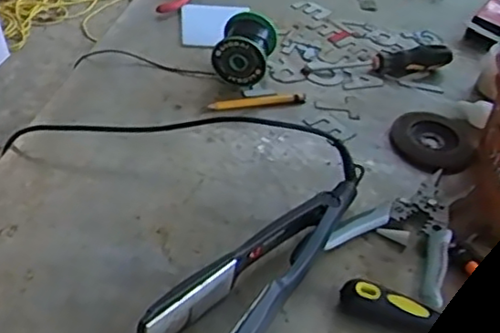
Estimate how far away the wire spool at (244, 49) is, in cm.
83.2
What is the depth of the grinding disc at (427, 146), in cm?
77.5
